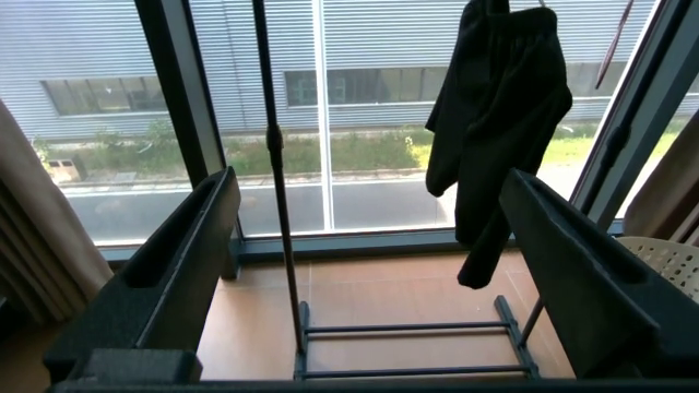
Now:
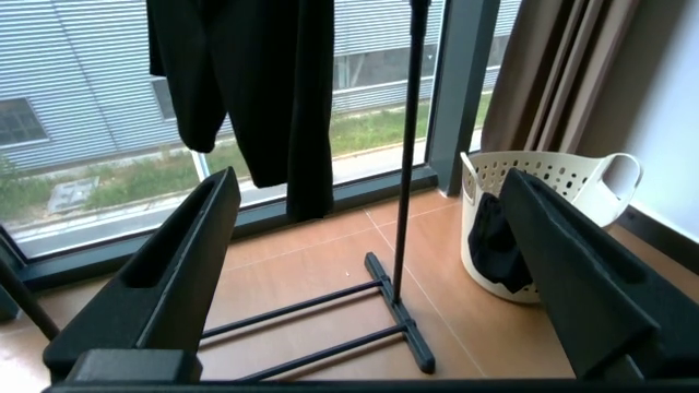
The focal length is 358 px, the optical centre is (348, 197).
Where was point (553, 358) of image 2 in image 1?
out of view
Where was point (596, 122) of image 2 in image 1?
out of view
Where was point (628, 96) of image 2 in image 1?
out of view
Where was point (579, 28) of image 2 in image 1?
out of view
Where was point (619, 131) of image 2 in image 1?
out of view
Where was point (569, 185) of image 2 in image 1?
out of view
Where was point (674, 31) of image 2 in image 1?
out of view
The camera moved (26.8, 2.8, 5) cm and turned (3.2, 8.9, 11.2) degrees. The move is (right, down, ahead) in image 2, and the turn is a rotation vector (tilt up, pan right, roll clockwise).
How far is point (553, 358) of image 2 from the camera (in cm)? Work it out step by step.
Match in image 1: out of view, so can't triangulate
Depth by eye ≈ 78.8 cm
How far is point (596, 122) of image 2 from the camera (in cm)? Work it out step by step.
Match in image 1: out of view, so can't triangulate
Depth by eye ≈ 121.4 cm
